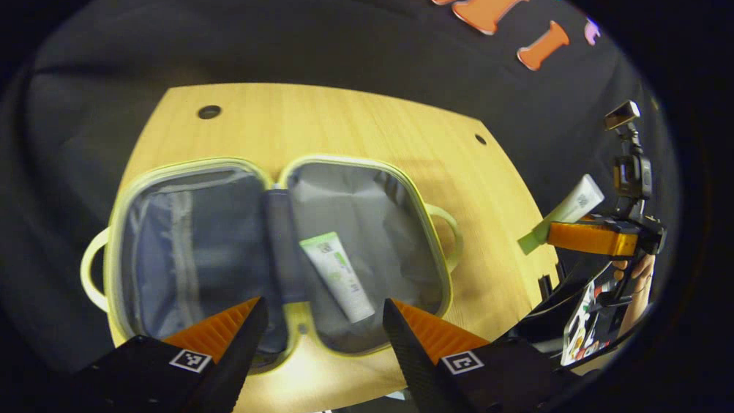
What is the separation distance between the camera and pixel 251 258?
268 millimetres

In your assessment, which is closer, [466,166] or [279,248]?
[279,248]

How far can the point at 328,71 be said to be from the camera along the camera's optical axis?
19.74 inches

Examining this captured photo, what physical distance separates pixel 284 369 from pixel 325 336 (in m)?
0.086

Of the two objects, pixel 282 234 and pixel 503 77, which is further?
pixel 503 77

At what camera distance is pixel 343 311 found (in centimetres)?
30.9

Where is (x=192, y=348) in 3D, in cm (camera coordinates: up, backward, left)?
(-7.1, -6.1, 7.1)

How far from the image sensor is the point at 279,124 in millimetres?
454

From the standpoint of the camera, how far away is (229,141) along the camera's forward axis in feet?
1.262

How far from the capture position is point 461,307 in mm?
406

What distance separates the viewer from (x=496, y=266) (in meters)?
0.503

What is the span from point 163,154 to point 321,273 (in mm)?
389

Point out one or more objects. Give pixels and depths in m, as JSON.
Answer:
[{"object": "table", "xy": [336, 121], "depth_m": 0.525}, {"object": "suitcase", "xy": [276, 260], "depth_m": 0.249}]

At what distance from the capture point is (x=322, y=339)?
251 millimetres

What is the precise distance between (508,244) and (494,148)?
485mm

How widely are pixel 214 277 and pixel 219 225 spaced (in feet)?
0.269

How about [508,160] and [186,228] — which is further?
[508,160]

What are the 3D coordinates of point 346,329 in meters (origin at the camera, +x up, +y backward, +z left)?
(-0.201, -0.293, 0.022)
